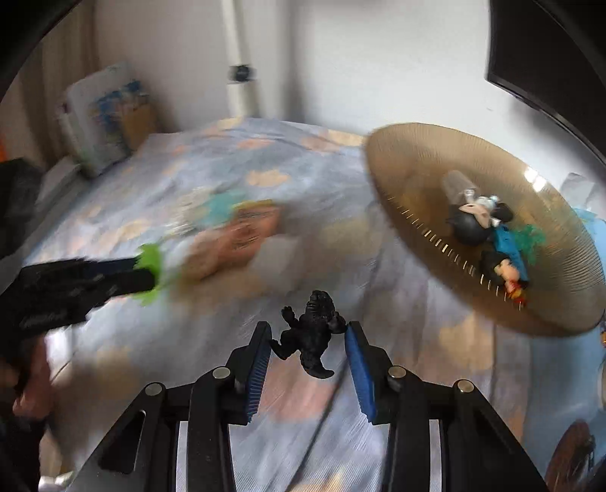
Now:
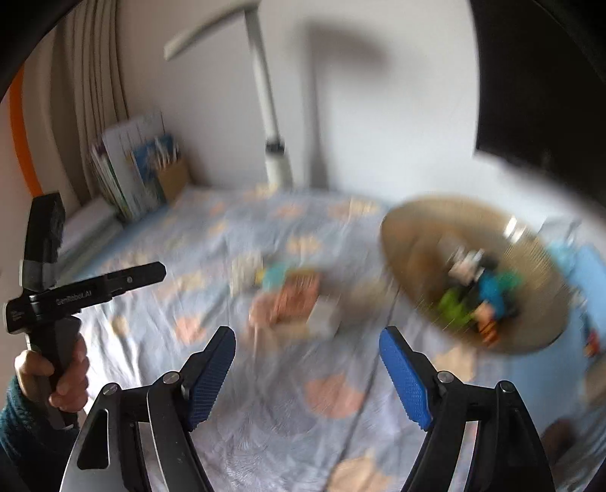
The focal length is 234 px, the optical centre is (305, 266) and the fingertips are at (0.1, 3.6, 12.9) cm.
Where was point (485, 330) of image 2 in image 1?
[510, 296]
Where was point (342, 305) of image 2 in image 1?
[308, 247]
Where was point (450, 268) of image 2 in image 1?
[457, 212]
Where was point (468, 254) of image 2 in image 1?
[479, 200]
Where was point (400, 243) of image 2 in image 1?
[392, 175]
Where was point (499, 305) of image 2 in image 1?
[520, 266]
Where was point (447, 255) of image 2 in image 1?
[453, 197]
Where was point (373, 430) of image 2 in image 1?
[347, 442]
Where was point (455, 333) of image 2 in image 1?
[467, 298]
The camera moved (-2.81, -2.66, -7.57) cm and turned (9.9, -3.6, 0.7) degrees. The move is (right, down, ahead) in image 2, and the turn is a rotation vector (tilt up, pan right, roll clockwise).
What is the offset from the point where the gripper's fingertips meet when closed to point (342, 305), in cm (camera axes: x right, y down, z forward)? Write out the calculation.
Match in image 1: (308, 247)
Lens distortion: too large to triangulate
Depth ~ 26.4 cm
Right of the camera = (x - centre x) * depth / focal length = (342 - 305) * 26.4 / 234 = 4.2 cm
Down from the camera = (y - centre y) * depth / focal length = (305 - 266) * 26.4 / 234 = 4.4 cm
Offset = (right, down, depth) - fingertips = (4.2, 4.4, 26.4) - (0.1, 3.6, 12.9) = (4.1, 0.8, 13.5) cm
Between the fingers? no
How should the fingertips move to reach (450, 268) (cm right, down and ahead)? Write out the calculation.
Match in image 1: (457, 212)
Lens distortion: large, but it has little effect on this depth
With the camera's turn undone = (457, 212) rotated by (-9.9, 3.6, -0.7) degrees = (474, 250)
Disparity in x = 474 - 450 = 24 px
Pixels from centre = 474 - 305 = 169 px
Depth = (focal length * move right - pixels from centre * move ahead) / disparity = (234 * (-2.81) - 169 * (-7.57)) / 24 = (-657.54 - (-1279.33)) / 24 = 621.79 / 24 = 25.9 cm
Right of the camera ~ 18.7 cm
Down from the camera ~ 0.2 cm
Offset = (right, down, depth) - fingertips = (18.7, 0.2, 25.9) - (0.1, 3.6, 12.9) = (18.6, -3.4, 13.0) cm
Between the fingers? no
